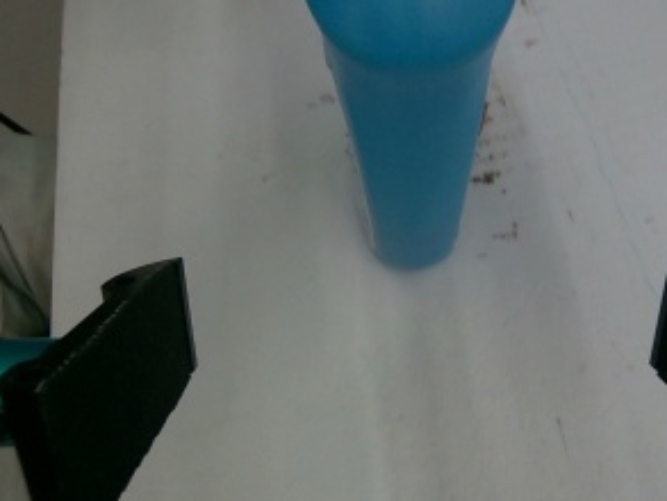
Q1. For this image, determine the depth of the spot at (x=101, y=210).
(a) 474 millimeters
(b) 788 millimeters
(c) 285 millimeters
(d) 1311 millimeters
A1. (c)

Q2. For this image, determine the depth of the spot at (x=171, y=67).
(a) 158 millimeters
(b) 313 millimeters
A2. (b)

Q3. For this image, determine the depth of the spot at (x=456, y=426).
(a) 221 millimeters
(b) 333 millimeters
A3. (a)

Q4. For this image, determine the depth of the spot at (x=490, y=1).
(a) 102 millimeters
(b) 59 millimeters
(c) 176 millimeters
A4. (a)

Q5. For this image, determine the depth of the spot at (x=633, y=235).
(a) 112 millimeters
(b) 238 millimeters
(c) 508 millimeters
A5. (b)

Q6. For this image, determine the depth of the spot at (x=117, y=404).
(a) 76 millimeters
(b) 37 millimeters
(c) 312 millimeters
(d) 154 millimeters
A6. (a)

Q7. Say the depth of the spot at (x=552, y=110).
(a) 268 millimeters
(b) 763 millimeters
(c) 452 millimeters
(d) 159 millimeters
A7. (a)

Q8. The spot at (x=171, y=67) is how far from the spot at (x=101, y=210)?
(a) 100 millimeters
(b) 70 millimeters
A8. (a)

